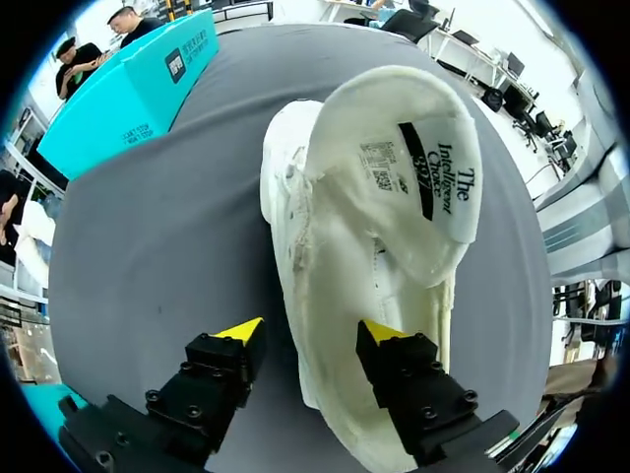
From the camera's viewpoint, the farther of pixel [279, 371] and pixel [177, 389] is pixel [279, 371].
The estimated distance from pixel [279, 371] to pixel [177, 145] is 28 cm.
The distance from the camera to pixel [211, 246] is 17 cm.
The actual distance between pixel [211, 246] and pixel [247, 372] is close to 13 cm.
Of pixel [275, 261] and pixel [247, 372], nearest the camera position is pixel [247, 372].
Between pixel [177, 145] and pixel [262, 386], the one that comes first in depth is pixel [262, 386].
